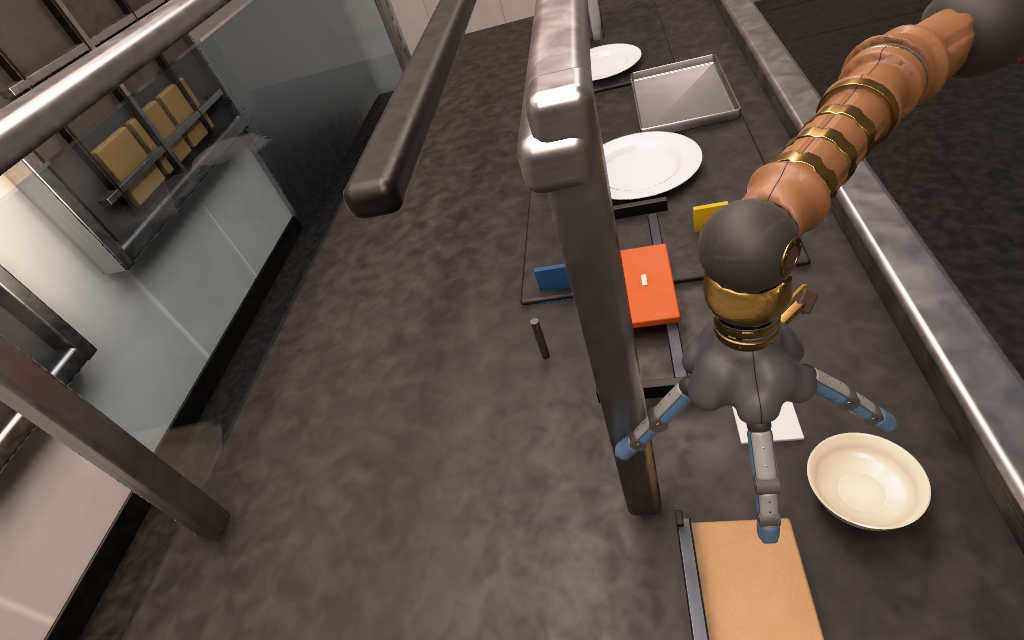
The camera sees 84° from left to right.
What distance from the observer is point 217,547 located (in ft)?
3.265

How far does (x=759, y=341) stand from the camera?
0.527 metres

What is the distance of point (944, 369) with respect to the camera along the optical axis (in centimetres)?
81.7

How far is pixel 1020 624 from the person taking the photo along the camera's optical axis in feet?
2.095

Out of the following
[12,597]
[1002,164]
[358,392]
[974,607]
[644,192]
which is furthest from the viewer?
[1002,164]

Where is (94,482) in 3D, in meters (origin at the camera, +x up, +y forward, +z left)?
(-0.615, 2.145, 1.581)

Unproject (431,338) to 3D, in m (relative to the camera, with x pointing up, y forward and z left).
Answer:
(-0.040, 1.233, 0.175)

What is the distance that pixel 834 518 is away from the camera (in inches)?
30.18

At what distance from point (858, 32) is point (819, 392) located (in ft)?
13.302

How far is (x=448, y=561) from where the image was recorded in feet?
2.843

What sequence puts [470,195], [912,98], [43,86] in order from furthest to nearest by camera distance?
1. [470,195]
2. [43,86]
3. [912,98]

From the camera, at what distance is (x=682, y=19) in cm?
211.1

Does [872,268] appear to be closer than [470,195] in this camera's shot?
Yes

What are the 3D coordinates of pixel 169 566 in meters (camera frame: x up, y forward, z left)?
(-0.432, 0.994, 0.601)

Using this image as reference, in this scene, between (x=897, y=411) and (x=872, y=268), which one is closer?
(x=897, y=411)

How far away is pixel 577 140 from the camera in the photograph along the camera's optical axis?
0.417 meters

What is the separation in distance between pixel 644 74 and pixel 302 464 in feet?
4.976

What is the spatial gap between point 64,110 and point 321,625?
32.87 inches

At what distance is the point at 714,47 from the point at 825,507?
162.8cm

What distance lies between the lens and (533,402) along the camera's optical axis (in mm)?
1038

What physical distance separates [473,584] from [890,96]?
30.97 inches

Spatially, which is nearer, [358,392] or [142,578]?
[358,392]

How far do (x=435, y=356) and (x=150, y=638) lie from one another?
26.19 inches
